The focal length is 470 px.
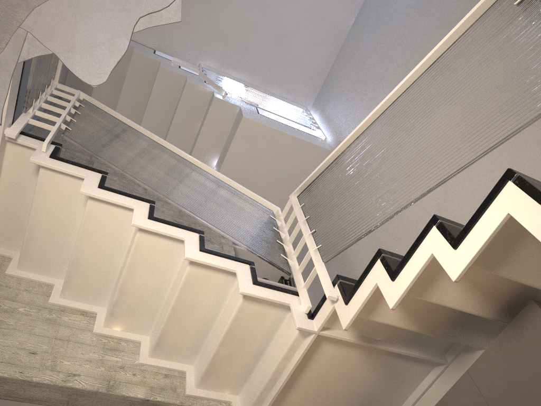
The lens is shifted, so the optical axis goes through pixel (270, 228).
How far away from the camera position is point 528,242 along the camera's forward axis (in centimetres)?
163

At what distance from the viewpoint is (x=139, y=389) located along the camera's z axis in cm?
265

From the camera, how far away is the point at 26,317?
2.73m

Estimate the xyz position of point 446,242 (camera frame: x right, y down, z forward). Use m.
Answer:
(0.64, 0.05, 1.70)

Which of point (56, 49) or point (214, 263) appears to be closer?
point (56, 49)

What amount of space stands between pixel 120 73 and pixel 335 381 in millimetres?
4148

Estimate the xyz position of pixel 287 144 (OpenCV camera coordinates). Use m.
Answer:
(0.17, -0.88, 4.91)

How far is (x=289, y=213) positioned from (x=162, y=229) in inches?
116

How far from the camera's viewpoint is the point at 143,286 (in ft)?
9.05

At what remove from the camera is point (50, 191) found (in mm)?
2714

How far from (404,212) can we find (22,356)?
2.66 meters

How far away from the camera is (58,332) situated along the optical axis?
2.74 metres

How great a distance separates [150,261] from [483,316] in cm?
175

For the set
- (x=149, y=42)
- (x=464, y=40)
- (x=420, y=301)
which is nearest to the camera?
(x=464, y=40)

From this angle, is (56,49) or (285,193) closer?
(56,49)

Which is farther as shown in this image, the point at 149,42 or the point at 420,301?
the point at 149,42

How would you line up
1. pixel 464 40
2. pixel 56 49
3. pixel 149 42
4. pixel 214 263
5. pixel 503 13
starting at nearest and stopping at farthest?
1. pixel 56 49
2. pixel 503 13
3. pixel 464 40
4. pixel 214 263
5. pixel 149 42

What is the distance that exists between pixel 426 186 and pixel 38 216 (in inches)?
87.2

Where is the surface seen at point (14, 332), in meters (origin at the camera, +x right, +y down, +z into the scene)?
(-1.43, 0.58, 2.61)

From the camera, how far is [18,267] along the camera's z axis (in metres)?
2.96

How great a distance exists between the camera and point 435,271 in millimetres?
1872

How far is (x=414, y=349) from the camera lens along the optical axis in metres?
2.63

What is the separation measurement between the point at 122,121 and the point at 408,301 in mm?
2384
